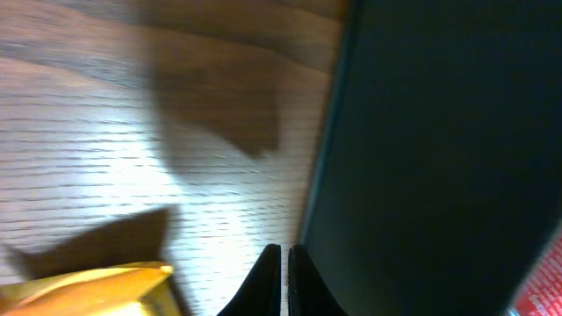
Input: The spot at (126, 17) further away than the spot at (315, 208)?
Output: no
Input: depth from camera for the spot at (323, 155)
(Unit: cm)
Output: 12.5 cm
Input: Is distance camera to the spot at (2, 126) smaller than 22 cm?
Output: yes
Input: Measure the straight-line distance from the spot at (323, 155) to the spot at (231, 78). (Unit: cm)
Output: 5.1 cm
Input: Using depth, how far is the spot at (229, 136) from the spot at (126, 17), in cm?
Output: 5.1 cm
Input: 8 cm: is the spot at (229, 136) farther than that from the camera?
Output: yes
